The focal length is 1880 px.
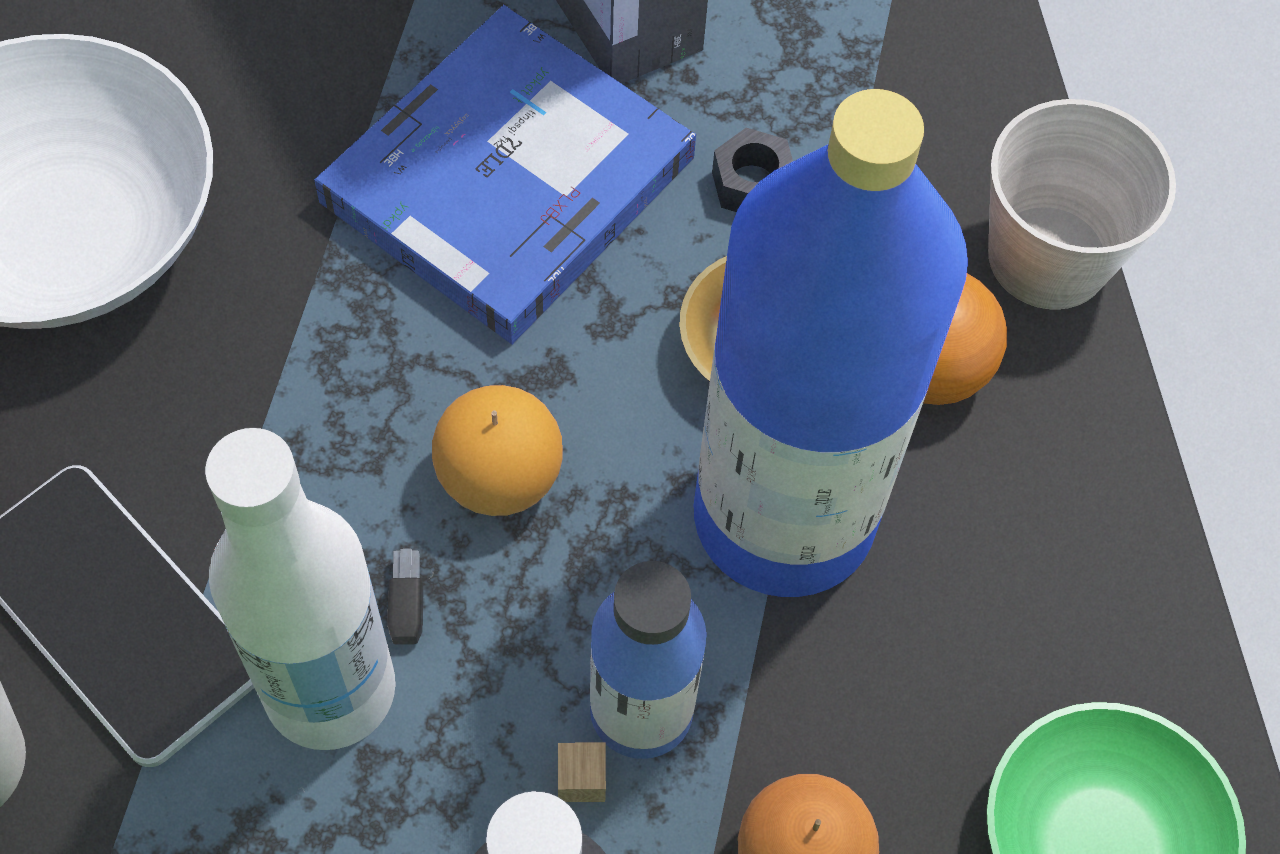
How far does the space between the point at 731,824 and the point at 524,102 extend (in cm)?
38.5

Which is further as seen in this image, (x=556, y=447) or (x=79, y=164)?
(x=79, y=164)

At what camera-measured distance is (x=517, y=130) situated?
965 millimetres

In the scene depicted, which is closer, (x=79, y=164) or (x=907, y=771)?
(x=907, y=771)

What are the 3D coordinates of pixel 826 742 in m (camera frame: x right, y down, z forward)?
(0.084, 0.142, 0.848)

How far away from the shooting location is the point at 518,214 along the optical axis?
3.090 ft

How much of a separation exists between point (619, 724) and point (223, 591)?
188mm

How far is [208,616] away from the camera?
856 millimetres

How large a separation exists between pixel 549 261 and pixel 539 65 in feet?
0.394

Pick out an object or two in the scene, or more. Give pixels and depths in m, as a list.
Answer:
- box (506, 172): 0.953 m
- phone (116, 616): 0.855 m

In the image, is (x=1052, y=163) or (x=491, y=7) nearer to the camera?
(x=1052, y=163)

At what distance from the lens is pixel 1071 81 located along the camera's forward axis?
219.7 centimetres

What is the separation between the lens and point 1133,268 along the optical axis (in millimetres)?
2084

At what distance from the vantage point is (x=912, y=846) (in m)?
0.828

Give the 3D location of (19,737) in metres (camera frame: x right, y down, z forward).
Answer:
(-0.270, 0.135, 0.818)

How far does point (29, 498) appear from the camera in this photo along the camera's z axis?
880 mm

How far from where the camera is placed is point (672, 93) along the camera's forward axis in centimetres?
100.6

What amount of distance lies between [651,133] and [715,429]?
0.237m
